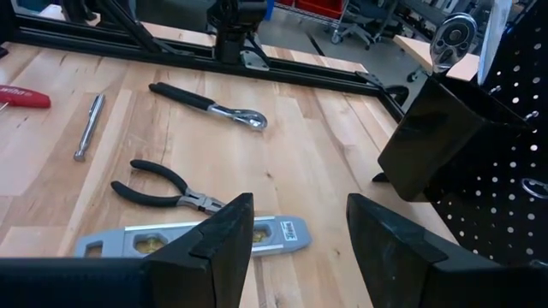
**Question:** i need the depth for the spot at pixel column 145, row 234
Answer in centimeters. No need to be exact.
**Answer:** From the lens, the spot at pixel column 145, row 234 is about 26 cm away.

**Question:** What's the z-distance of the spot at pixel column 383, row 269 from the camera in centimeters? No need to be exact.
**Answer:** From where the picture was taken, the spot at pixel column 383, row 269 is about 8 cm away.

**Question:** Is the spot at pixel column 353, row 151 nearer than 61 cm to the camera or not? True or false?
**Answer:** true

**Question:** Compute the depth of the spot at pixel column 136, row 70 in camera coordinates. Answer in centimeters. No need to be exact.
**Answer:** The camera is separated from the spot at pixel column 136, row 70 by 48 cm.

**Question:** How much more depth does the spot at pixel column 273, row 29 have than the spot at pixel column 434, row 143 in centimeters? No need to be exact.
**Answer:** The extra depth of the spot at pixel column 273, row 29 over the spot at pixel column 434, row 143 is 291 cm.

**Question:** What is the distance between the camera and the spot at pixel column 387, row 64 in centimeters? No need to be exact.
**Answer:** The spot at pixel column 387, row 64 appears at a camera distance of 338 cm.

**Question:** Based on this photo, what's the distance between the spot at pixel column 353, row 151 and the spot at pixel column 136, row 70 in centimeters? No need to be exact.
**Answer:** The vector from the spot at pixel column 353, row 151 to the spot at pixel column 136, row 70 has a length of 40 cm.

